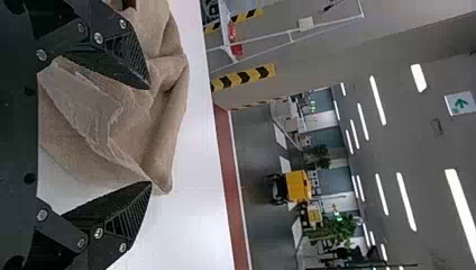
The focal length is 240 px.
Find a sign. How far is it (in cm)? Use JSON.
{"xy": [460, 102], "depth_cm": 250.2}
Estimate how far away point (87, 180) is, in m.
0.26
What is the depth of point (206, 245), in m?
0.45
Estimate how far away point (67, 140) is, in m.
0.24
